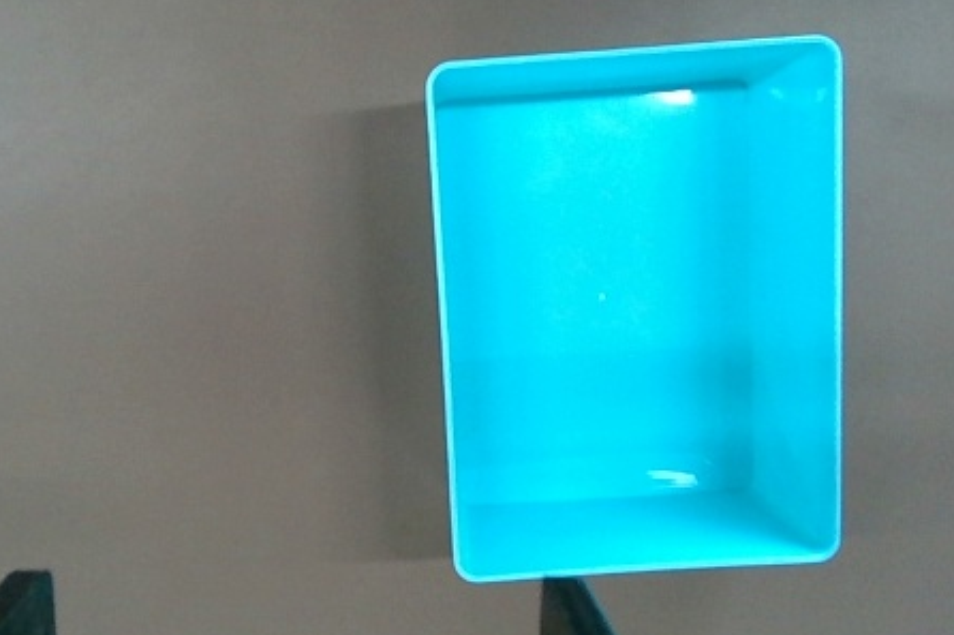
[INFO] the box at <638, 306> width across (m): 0.256
